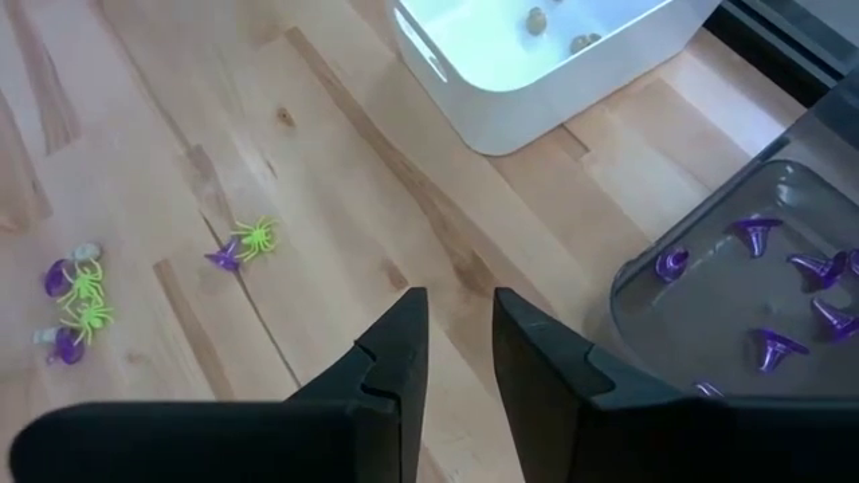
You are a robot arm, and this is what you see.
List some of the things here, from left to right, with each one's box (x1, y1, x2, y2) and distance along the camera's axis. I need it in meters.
purple plastic spike: [43, 259, 74, 298], 0.283 m
purple plastic spike: [48, 327, 86, 365], 0.267 m
green spider toy: [58, 260, 105, 310], 0.281 m
green spider toy: [60, 299, 114, 345], 0.273 m
purple plastic spike: [204, 236, 240, 272], 0.279 m
green spider toy: [232, 216, 276, 262], 0.281 m
white plastic bin: [388, 0, 721, 156], 0.299 m
beige small ball: [526, 7, 548, 36], 0.306 m
gray plastic tray: [612, 161, 859, 396], 0.237 m
purple plastic spike: [655, 247, 690, 283], 0.249 m
purple plastic spike: [733, 219, 784, 258], 0.251 m
purple plastic spike: [757, 329, 809, 373], 0.228 m
purple plastic spike: [788, 251, 850, 290], 0.239 m
purple plastic spike: [812, 298, 859, 341], 0.229 m

